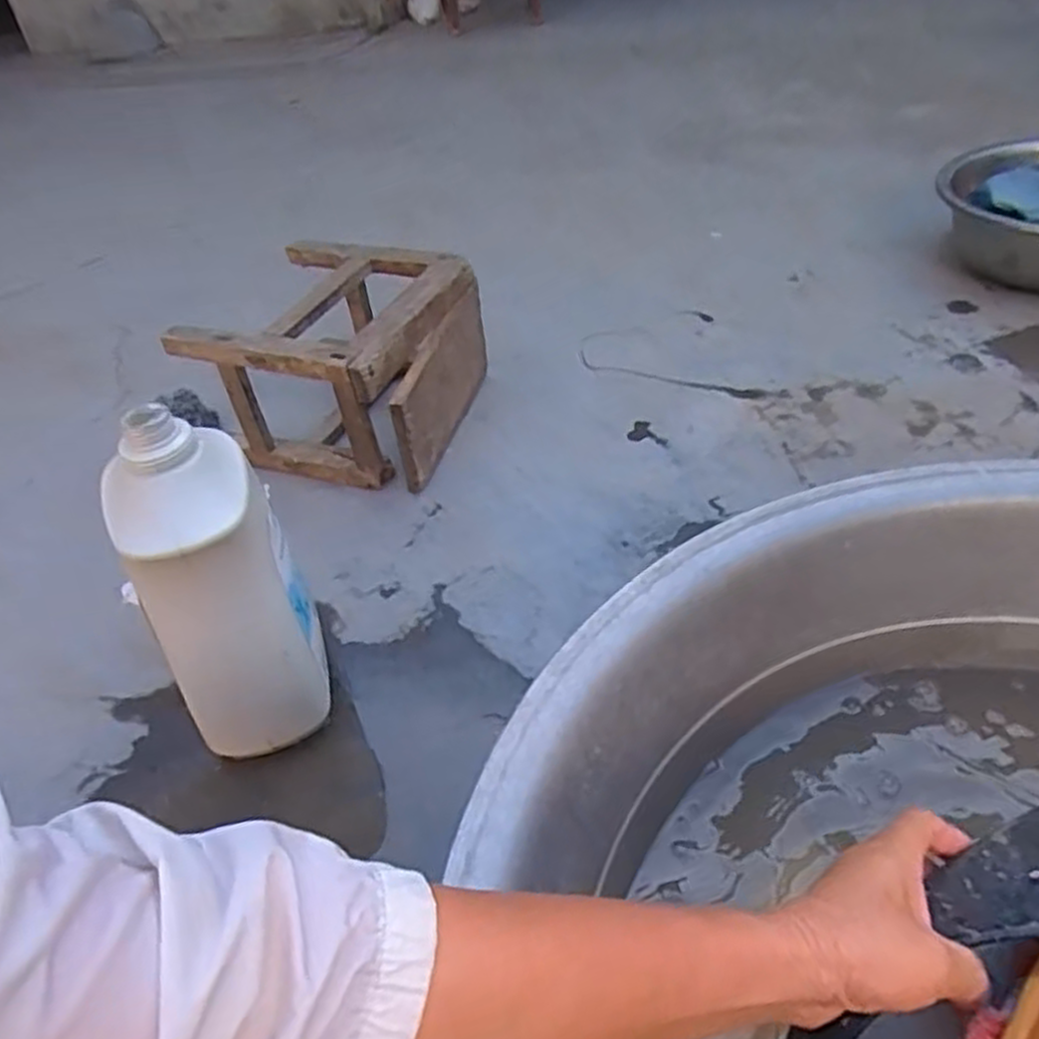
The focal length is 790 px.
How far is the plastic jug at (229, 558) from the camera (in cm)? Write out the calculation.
Edges: (141, 405), (286, 748)
True span ≈ 31.8 cm
Apparent span = √((286 - 141)² + (748 - 405)²) = 372 px
Depth = focal length · true span / apparent span = 790 · 31.8 / 372 = 67.5 cm
